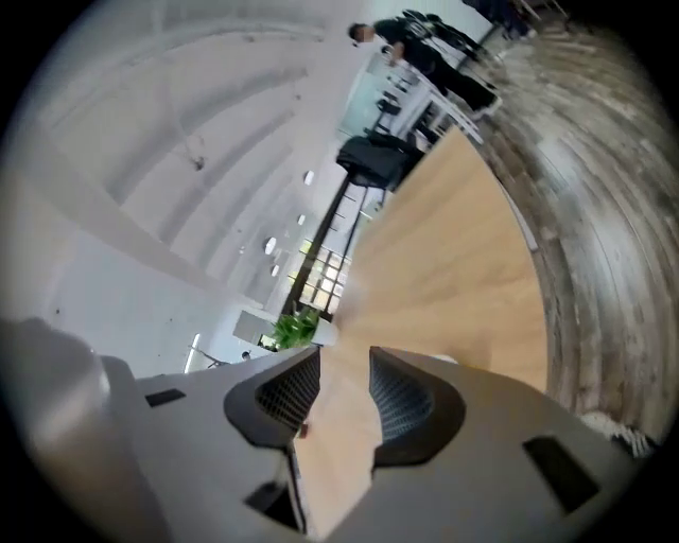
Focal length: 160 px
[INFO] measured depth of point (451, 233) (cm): 26.9
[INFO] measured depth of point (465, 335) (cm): 17.4
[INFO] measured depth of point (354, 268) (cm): 77.9
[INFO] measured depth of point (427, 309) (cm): 26.3
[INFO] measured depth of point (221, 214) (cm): 329.5
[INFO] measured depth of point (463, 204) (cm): 25.9
